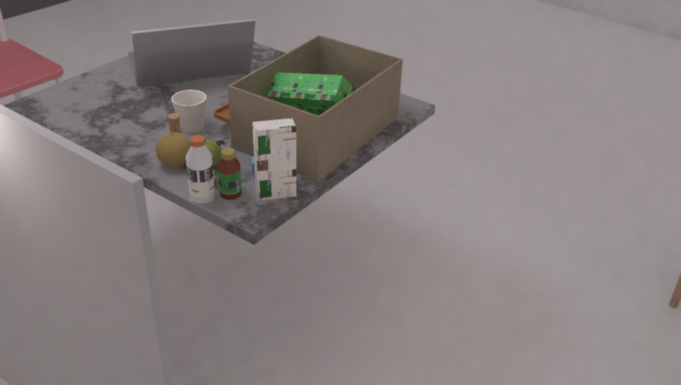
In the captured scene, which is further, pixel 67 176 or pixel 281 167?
pixel 281 167

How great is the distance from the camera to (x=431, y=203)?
2.895 m

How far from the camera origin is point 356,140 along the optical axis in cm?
180.7

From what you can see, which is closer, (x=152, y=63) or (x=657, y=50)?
(x=152, y=63)

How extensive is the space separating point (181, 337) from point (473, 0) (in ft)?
10.921

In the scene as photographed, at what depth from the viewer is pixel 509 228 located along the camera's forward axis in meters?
2.776

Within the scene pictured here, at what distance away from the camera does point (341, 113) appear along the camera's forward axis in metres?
1.691

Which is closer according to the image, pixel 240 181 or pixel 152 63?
pixel 240 181

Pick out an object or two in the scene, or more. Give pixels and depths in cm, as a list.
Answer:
- box [275, 159]: 158.5 cm

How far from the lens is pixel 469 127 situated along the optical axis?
3.399 metres

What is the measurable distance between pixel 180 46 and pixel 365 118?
22.50 inches

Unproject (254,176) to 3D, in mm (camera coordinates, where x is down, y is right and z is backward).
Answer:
(-37, -202, -1717)

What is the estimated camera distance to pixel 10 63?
276.3 cm

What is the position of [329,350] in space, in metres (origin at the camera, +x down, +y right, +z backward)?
(0.483, -0.033, -2.239)

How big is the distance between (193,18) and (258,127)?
3062mm

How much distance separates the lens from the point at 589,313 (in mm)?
2409

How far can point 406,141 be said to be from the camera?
3281 mm

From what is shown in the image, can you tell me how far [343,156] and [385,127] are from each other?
20.4 centimetres
